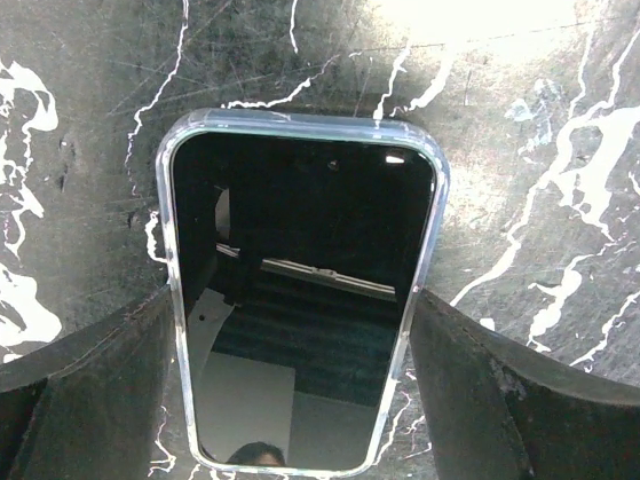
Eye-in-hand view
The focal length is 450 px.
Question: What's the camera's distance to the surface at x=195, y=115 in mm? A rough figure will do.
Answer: 115

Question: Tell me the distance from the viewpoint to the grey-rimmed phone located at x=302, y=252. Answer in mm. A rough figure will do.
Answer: 133

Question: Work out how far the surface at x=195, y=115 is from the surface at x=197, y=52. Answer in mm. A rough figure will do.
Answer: 15

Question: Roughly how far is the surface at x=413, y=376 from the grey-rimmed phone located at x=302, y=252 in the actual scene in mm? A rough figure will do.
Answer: 75

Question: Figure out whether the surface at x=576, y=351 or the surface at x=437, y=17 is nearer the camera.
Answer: surface at x=437, y=17

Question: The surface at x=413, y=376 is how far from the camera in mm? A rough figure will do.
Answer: 173

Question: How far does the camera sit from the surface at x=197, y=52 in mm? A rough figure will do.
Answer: 108

